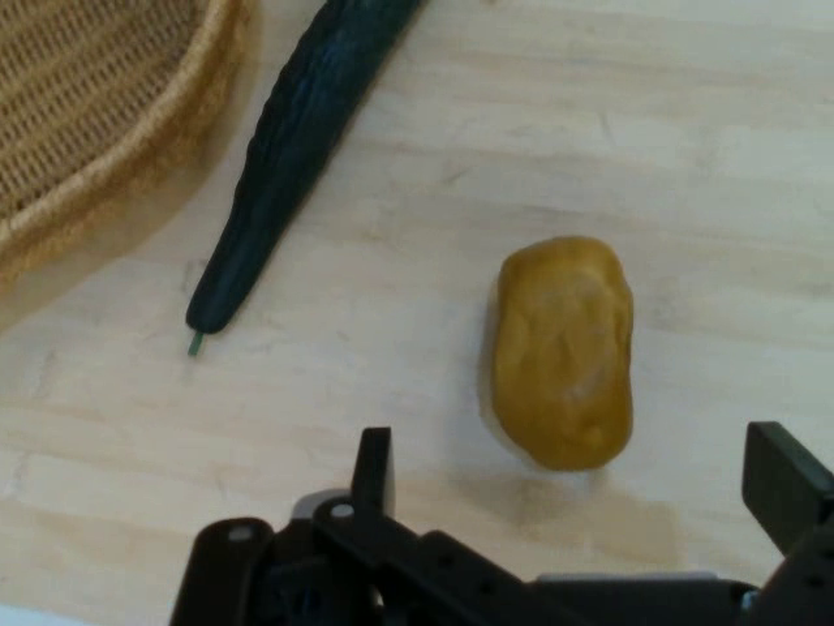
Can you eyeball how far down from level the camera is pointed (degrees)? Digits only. 77
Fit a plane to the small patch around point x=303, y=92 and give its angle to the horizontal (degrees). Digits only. 11
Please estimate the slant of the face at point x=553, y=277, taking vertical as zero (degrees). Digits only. 81
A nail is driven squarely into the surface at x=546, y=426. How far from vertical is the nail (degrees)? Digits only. 35
